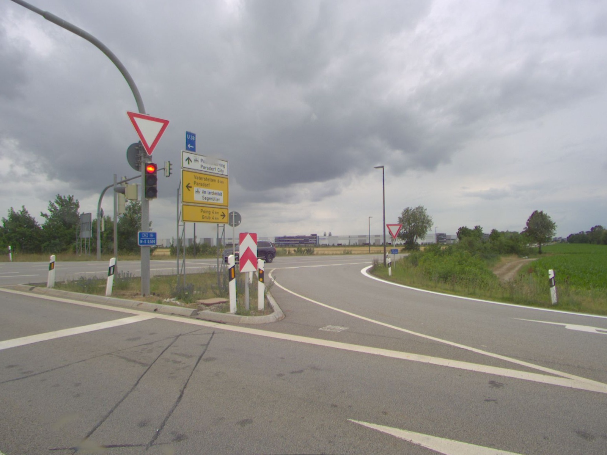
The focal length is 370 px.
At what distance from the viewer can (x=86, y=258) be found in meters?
28.9

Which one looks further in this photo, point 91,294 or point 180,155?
point 180,155

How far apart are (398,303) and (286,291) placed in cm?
356

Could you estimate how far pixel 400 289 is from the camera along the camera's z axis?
1426 cm

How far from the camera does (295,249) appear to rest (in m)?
60.5

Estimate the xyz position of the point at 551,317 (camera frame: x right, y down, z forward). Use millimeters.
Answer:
(5536, 1922, 8275)

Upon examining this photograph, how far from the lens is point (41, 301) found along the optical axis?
8.94 meters

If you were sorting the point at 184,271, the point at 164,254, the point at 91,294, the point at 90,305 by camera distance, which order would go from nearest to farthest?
the point at 90,305 → the point at 91,294 → the point at 184,271 → the point at 164,254

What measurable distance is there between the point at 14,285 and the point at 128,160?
6384 millimetres

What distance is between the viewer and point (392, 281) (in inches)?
703

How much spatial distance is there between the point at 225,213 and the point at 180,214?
71.6 inches

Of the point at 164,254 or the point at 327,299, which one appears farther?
the point at 164,254

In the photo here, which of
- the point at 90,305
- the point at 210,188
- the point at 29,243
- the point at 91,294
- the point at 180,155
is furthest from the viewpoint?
the point at 29,243

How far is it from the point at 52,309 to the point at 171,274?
862cm

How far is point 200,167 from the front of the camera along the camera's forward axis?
1292 centimetres

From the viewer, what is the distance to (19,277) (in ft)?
47.9

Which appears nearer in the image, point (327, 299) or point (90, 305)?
point (90, 305)

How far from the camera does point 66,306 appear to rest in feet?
27.3

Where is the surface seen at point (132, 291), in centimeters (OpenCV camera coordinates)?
(-483, 172, 1049)

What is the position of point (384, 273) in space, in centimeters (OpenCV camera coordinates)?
(452, 250, 2084)

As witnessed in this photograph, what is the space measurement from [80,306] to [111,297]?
0.85 metres

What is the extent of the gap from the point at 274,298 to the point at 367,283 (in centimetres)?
737

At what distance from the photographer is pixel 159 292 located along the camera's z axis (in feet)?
35.2
